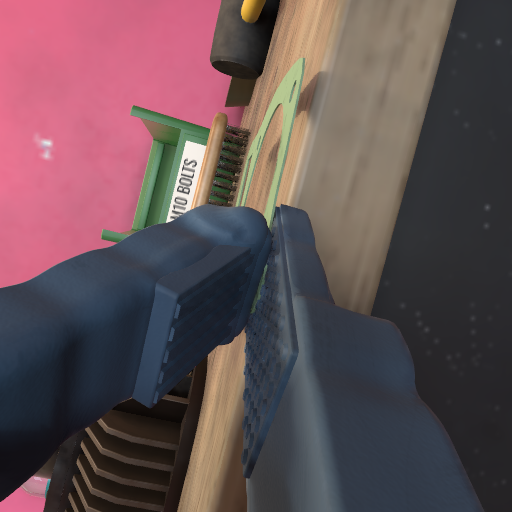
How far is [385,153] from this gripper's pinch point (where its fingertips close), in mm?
53

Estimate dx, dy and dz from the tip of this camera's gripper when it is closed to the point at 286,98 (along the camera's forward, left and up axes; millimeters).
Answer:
(10, -9, 48)

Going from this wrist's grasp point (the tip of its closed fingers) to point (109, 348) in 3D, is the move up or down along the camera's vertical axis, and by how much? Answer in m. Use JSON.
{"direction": "down", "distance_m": 0.017}

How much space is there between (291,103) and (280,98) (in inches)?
1.17

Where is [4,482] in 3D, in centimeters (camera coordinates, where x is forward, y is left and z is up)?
(7.1, 3.6, -3.3)

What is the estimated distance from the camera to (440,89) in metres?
0.215

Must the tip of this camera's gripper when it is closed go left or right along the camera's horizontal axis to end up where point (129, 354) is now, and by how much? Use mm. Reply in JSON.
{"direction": "left", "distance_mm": 24}

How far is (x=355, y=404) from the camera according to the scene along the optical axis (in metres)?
0.067

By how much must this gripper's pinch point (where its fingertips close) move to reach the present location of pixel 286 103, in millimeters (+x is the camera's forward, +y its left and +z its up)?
(7, -9, 46)

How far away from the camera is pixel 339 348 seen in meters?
0.078

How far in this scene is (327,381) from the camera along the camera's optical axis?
0.230 feet

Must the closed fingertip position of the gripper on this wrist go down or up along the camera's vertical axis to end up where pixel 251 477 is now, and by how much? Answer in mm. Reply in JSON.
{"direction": "down", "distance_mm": 42}

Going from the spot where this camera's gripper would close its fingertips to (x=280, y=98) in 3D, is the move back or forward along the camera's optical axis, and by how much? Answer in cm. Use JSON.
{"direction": "forward", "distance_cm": 2.5}

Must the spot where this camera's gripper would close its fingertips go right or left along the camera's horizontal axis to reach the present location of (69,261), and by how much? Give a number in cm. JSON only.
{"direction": "left", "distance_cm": 3.2}

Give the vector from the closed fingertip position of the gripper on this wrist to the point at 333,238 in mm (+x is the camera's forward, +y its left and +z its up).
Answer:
(13, -24, 4)

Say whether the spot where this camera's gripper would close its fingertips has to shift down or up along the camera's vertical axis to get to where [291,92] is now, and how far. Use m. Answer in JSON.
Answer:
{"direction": "up", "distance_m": 0.048}

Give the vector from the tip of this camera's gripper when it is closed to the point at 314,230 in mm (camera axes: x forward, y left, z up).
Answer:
(12, -18, 7)

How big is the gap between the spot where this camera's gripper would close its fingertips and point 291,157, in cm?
4.2
